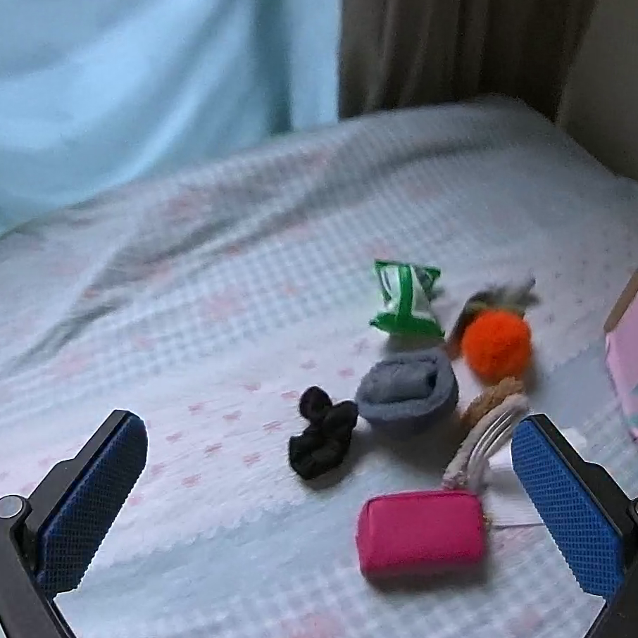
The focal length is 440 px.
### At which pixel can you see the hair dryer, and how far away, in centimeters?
I don't see the hair dryer anywhere in the frame.

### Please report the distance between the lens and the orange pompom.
40.6 cm from the camera.

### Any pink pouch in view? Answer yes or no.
yes

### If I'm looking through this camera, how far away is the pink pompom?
I can't tell, because I don't see any pink pompom.

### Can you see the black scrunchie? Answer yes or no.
yes

